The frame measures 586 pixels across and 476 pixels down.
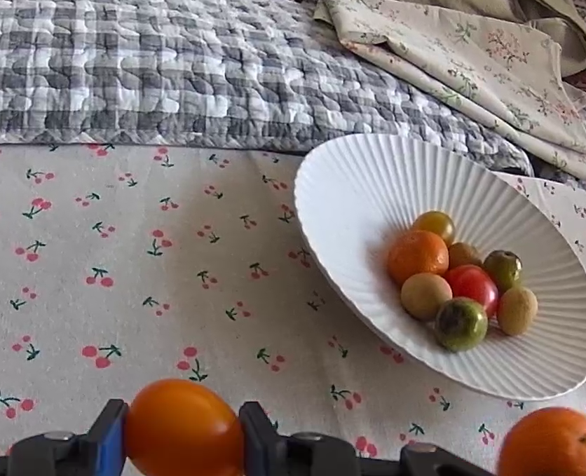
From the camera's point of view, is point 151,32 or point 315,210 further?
point 151,32

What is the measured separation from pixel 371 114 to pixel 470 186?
9.6 cm

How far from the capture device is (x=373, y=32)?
1.525 feet

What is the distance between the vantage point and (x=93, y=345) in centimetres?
22.6

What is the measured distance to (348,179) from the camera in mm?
335

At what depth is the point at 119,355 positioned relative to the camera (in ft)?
0.741

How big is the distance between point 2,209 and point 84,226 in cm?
5.3

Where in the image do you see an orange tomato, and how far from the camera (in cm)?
(181, 436), 12.4 cm

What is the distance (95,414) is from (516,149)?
43.5 cm

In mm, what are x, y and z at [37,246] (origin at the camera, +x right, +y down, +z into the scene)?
(-137, 3, 259)

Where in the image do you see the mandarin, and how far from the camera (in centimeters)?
[556,450], 14.5 centimeters

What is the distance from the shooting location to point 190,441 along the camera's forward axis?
0.124m

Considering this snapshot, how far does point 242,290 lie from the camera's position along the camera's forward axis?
0.903 ft

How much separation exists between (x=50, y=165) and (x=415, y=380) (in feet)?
0.837

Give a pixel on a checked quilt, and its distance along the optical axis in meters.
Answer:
(24,50), 0.314 meters

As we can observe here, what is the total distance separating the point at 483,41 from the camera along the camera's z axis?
576 millimetres

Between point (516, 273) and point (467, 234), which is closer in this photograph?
point (516, 273)

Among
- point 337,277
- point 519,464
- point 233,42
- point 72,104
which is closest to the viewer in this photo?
point 519,464

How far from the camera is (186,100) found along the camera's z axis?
0.350 metres

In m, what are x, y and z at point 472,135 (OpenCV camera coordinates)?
(0.165, -0.093, 0.450)
